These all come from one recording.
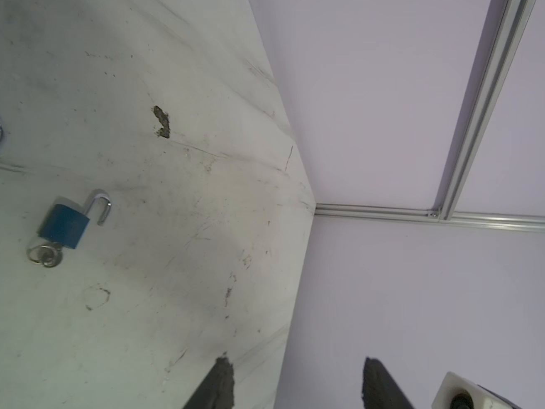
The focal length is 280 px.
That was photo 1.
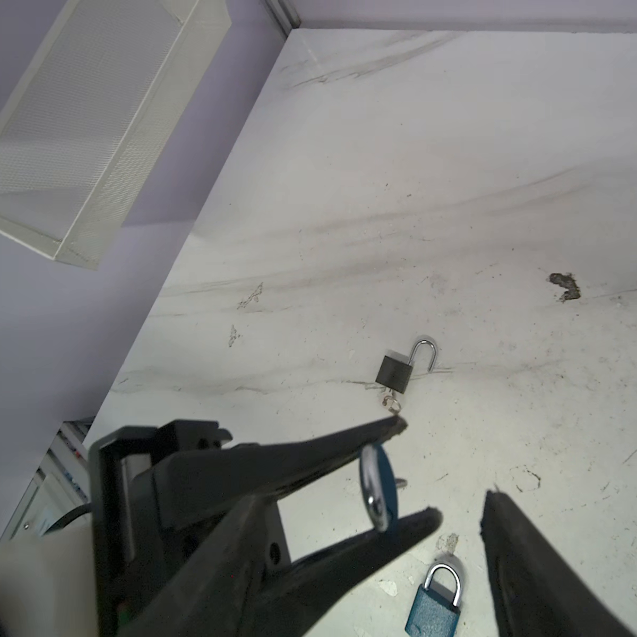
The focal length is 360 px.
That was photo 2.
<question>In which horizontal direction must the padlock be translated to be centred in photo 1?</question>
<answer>right</answer>
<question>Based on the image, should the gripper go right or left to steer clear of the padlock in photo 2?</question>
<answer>left</answer>
